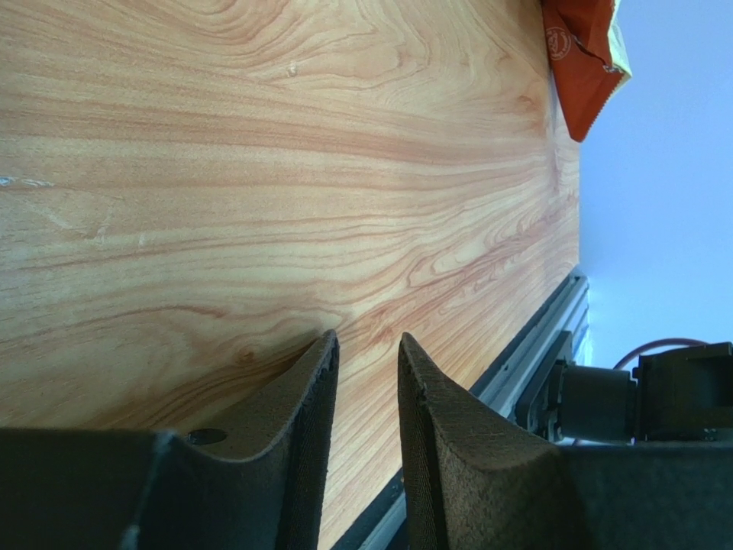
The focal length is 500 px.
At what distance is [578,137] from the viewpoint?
1.463 feet

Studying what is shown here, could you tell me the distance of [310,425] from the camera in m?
0.09

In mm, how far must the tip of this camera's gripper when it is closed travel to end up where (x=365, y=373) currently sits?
27

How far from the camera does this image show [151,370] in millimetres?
99

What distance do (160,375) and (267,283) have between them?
1.45 inches

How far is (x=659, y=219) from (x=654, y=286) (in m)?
0.09

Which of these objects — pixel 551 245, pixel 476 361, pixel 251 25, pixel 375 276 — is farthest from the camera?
pixel 551 245

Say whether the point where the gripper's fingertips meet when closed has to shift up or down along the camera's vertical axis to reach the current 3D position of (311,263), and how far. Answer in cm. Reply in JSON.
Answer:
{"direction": "up", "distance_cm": 2.4}

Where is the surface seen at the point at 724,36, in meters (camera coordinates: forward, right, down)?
(0.541, 0.393, -0.262)

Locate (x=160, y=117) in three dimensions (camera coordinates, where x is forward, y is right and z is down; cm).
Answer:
(9.9, -4.1, -3.2)

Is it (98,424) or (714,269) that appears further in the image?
(714,269)

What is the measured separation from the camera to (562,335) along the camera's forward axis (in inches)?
19.22

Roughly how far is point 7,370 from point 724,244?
0.72 m

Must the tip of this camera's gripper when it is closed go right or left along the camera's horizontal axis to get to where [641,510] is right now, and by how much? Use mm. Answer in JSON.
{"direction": "right", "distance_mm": 18}

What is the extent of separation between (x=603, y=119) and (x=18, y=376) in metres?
0.67

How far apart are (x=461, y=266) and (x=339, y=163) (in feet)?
0.38

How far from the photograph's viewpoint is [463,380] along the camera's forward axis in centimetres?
26.0

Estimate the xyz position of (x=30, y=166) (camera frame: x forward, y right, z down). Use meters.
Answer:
(0.079, -0.054, -0.017)

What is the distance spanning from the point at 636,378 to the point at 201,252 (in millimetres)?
394

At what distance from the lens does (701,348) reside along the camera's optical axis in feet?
1.18

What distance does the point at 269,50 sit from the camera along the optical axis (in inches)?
4.93

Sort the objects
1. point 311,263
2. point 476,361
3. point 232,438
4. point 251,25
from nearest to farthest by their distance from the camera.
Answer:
1. point 232,438
2. point 251,25
3. point 311,263
4. point 476,361

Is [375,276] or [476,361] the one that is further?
[476,361]

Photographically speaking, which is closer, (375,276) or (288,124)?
(288,124)

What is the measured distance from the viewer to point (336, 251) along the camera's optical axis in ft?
0.51

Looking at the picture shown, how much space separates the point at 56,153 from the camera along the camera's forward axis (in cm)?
8.2

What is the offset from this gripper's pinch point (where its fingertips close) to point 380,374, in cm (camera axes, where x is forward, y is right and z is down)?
(3.3, 0.6, 1.6)
